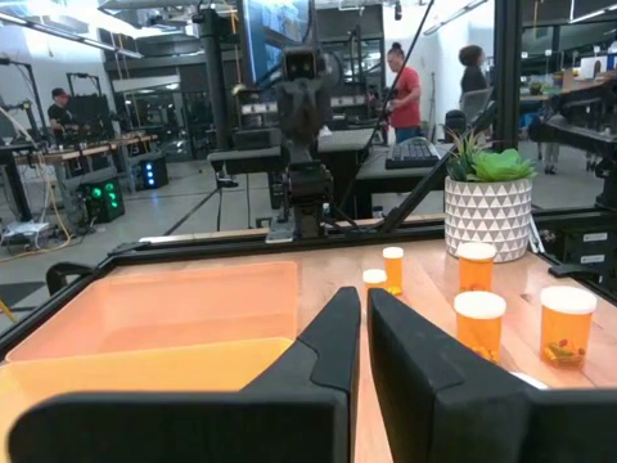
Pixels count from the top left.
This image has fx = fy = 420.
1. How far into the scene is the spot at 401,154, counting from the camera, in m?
1.200 metres
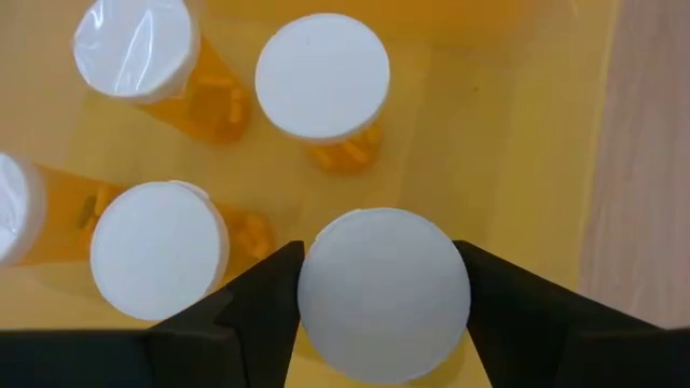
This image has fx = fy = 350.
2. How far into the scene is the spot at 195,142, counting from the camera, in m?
0.185 metres
